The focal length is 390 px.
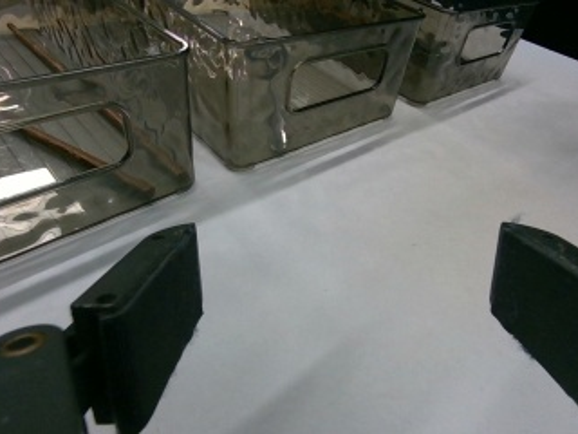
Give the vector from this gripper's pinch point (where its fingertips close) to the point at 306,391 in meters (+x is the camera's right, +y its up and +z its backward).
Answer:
(-0.011, -0.058, -0.034)

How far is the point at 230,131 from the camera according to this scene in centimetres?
22.1

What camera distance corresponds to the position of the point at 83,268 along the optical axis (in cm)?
17.8

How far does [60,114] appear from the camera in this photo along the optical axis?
152 mm

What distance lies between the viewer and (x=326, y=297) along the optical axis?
178 mm

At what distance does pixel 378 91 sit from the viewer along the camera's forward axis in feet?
0.899

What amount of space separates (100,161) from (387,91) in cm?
19.5

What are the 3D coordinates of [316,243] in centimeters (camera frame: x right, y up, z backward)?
(1.5, -1.3, -20.2)

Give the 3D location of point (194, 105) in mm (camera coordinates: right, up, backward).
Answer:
(-57, 67, -240)

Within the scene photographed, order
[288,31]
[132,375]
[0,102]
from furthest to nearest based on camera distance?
[288,31], [0,102], [132,375]

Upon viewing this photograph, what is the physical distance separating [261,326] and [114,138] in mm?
156

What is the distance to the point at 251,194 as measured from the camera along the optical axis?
225mm

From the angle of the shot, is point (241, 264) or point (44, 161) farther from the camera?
point (44, 161)

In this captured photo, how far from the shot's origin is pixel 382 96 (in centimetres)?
28.2

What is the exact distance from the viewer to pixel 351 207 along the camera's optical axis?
225 millimetres

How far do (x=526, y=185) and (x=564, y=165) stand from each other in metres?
0.056

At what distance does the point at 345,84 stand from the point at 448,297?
0.714ft

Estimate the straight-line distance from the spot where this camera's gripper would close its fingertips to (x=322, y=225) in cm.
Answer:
10.0

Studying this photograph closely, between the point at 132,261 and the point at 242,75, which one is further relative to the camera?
the point at 242,75

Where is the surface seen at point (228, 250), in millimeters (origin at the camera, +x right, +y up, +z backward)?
(-29, -16, -193)

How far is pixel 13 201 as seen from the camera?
160mm

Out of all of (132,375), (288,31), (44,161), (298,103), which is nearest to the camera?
(132,375)

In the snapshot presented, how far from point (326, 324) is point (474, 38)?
0.278 meters

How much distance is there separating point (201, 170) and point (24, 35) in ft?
0.752

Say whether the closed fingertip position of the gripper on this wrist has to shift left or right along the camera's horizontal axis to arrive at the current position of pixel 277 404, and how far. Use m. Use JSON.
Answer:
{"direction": "left", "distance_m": 0.022}

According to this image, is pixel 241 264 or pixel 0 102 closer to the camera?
pixel 0 102

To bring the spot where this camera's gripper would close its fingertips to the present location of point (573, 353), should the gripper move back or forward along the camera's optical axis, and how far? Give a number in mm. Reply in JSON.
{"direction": "back", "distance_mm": 45}
